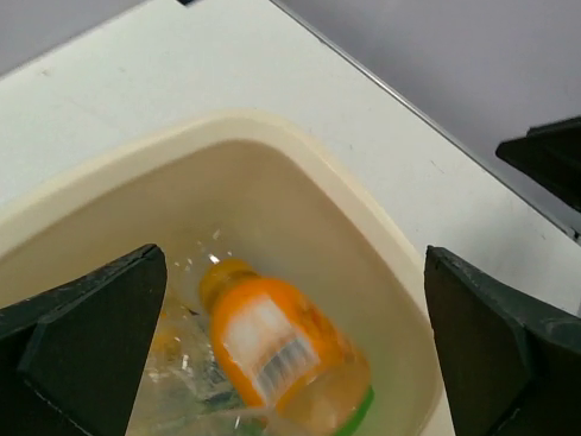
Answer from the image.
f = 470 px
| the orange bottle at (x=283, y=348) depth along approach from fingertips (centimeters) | 1.8 |
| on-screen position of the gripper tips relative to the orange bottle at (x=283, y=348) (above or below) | above |
